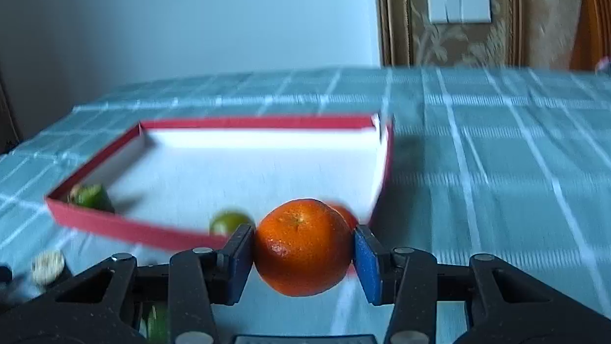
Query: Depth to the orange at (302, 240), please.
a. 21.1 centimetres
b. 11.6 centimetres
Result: b
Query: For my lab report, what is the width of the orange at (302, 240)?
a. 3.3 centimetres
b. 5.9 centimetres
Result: a
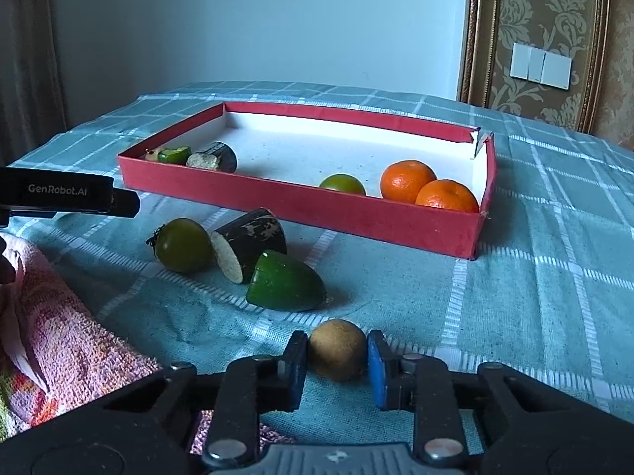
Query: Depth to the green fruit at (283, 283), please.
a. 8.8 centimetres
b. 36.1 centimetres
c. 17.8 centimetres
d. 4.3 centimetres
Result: c
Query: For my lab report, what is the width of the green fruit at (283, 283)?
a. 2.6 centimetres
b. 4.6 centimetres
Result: a
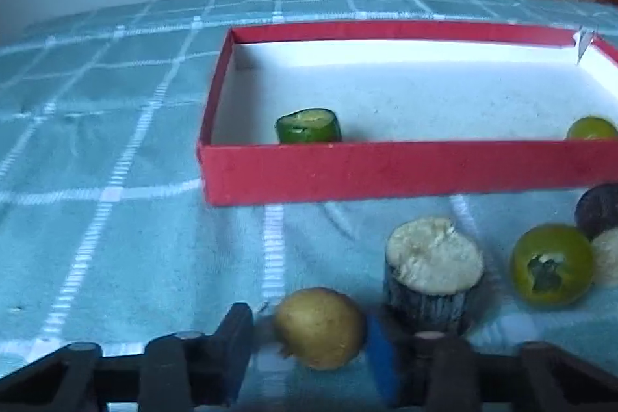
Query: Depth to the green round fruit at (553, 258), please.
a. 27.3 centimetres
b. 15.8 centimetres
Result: b
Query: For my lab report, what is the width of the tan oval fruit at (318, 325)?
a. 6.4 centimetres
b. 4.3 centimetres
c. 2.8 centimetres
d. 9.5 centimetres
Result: c
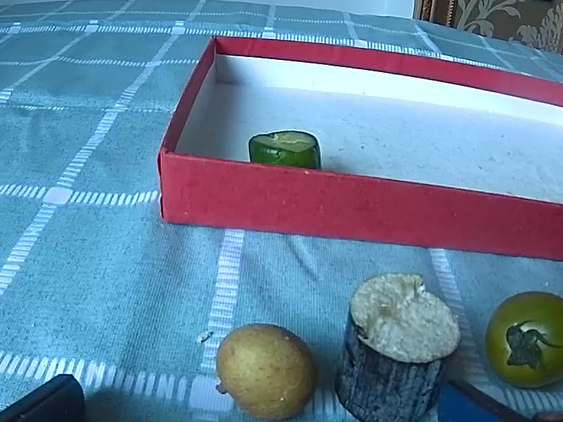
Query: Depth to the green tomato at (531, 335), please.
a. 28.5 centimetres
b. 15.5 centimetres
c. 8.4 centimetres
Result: b
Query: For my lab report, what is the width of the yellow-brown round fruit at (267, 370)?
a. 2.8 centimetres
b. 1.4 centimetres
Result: a
